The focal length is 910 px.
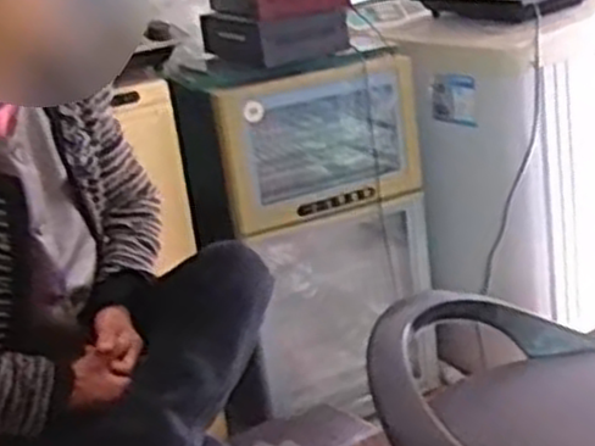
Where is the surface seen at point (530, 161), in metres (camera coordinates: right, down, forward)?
(0.499, -0.132, 1.899)

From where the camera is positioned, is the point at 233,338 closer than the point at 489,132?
Yes

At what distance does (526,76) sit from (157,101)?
740 mm

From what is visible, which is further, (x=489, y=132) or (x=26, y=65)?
(x=489, y=132)

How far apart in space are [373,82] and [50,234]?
2.959 ft

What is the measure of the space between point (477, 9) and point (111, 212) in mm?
1135

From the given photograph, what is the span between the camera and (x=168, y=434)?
112.2cm

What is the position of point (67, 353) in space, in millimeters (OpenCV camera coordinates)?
(-291, 167, 1201)

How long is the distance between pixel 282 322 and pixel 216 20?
3.061 feet

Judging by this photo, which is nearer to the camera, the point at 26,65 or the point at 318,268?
the point at 26,65

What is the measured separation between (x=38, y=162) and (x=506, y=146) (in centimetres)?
108.7

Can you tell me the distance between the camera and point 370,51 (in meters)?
1.895

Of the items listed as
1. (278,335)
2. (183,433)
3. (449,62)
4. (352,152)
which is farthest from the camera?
(278,335)

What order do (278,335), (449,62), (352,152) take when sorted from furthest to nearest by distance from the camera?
(278,335) > (352,152) > (449,62)

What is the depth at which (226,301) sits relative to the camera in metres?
1.181

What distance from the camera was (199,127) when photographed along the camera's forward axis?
189.3 cm

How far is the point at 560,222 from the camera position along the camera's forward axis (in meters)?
1.987

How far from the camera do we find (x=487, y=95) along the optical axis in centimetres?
191.5

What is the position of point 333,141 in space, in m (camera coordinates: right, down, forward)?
(0.085, -0.191, 2.126)

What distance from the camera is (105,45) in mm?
1578

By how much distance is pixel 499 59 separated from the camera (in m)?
1.843

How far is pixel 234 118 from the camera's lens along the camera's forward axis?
1.785 meters

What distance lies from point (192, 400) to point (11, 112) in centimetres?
41.2
